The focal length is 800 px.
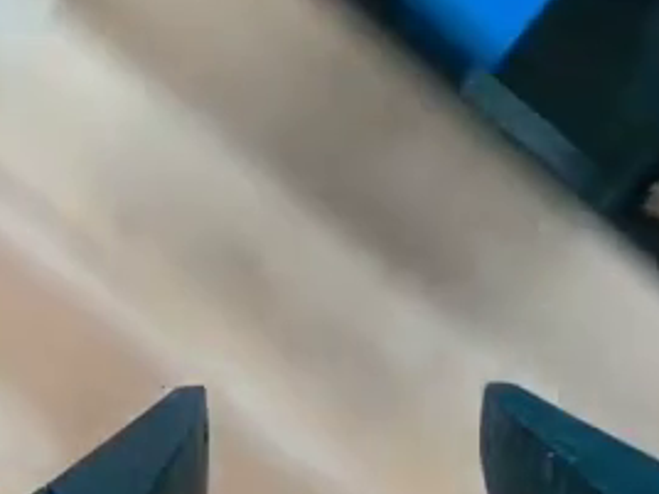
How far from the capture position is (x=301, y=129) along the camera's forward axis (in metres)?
0.218

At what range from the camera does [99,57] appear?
0.692 ft

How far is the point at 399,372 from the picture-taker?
0.229 metres

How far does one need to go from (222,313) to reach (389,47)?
0.085 metres

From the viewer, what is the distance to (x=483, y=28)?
0.179 meters

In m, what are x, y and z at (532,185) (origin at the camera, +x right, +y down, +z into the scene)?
(0.056, -0.017, 0.226)

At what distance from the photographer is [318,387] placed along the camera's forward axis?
22.8 cm

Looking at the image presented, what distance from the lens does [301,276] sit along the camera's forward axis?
8.79 inches

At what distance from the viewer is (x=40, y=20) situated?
0.208m

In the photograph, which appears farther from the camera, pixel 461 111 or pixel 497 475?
pixel 461 111

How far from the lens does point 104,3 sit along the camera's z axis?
0.209 m

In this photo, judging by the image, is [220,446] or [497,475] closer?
[497,475]

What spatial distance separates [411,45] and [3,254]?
0.124 metres

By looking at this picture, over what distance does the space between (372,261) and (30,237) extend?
0.095 meters

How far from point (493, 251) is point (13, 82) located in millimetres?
139

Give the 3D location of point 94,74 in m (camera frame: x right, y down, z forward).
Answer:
(-0.063, -0.046, 0.211)

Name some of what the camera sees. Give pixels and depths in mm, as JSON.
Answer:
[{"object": "black bin", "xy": [657, 109], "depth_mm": 217}]
